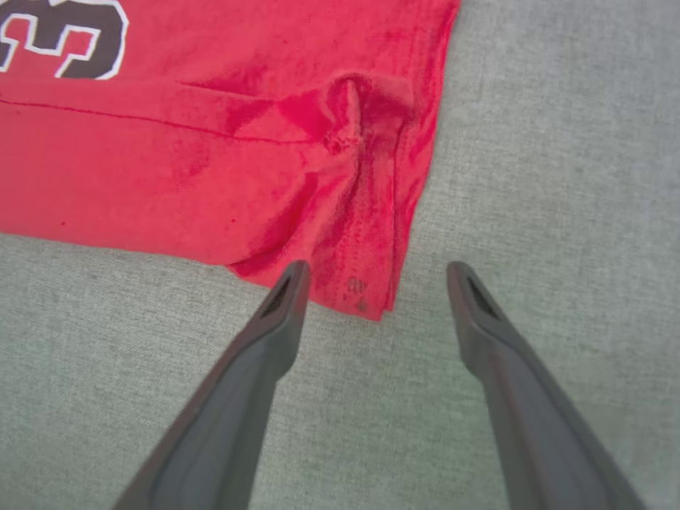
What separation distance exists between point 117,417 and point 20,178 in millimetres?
109

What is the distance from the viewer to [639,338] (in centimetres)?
12.3

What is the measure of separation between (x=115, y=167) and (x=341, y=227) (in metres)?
0.10

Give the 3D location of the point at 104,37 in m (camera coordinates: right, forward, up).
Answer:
(-0.106, 0.161, 0.098)

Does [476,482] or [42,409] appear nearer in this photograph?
[476,482]

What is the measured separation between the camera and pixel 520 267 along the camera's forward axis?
0.13m

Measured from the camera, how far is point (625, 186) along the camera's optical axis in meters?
0.13

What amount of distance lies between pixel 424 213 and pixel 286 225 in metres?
0.05

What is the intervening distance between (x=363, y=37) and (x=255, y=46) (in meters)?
0.04

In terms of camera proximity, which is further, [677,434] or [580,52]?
[580,52]

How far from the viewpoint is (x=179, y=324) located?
5.72 inches

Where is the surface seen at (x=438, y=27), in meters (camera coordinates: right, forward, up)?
(0.041, 0.140, 0.096)

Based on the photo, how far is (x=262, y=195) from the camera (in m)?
0.14

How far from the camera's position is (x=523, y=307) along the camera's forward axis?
0.421 feet

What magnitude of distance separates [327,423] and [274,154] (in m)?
0.11

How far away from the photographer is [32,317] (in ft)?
0.51

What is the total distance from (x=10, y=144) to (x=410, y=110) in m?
0.17

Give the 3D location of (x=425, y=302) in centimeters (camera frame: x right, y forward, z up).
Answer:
(3.3, 13.2, -1.9)

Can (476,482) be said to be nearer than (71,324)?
Yes

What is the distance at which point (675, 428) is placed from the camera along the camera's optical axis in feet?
0.39

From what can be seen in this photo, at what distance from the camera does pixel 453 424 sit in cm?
12.9
